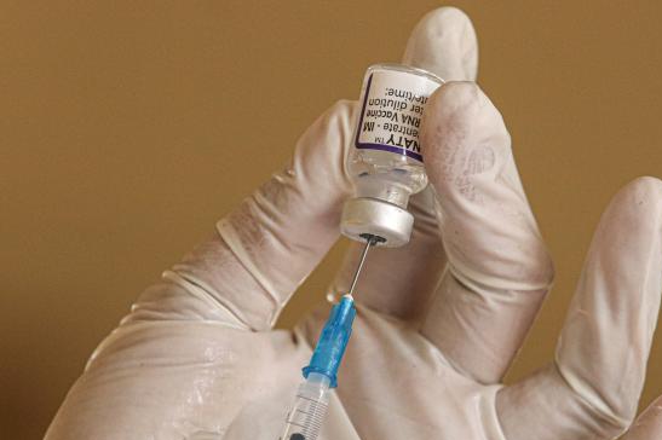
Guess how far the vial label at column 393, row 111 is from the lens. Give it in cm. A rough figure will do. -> 31cm
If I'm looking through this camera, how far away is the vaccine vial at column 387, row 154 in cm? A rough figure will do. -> 31cm
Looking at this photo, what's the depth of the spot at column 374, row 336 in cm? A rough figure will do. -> 35cm
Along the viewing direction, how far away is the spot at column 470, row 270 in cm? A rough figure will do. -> 34cm
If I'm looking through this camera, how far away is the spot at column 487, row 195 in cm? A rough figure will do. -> 33cm
